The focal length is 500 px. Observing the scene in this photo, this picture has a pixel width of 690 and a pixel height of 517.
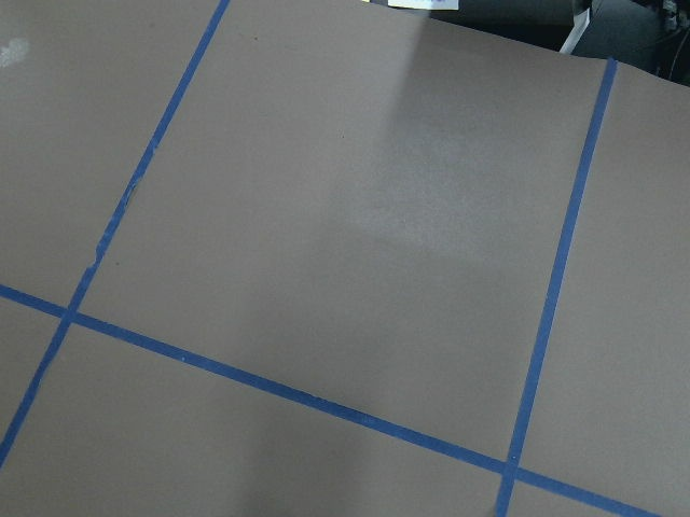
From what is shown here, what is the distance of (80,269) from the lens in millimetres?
455

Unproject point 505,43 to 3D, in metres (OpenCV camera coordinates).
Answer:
(0.161, -0.216, 0.505)

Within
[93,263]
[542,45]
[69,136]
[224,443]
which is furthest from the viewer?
[542,45]

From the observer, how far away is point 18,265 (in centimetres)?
45.8

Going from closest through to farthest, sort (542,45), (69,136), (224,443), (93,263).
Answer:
(224,443), (93,263), (69,136), (542,45)

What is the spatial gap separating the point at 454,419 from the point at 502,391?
0.048m

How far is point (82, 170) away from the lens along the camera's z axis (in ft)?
1.579

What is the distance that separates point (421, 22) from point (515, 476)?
1.443ft

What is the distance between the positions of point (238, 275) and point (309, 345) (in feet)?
0.298

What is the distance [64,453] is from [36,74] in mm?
375

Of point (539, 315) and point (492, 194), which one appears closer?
point (539, 315)

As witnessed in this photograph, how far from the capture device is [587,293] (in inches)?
17.31

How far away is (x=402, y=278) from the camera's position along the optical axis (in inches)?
17.59

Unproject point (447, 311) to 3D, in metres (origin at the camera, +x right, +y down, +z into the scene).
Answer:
(0.089, 0.048, 0.438)

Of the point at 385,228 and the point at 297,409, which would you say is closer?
the point at 297,409

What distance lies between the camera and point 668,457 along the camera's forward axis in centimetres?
40.4

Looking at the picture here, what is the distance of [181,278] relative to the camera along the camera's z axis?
17.76 inches

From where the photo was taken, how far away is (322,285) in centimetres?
44.7

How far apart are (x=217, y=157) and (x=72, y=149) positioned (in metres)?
0.144

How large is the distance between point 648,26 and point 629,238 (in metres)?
0.296

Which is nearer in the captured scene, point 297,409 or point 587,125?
point 297,409

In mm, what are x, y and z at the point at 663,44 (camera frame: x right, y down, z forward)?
(362, -243, 566)

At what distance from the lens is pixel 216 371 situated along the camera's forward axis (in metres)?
0.429
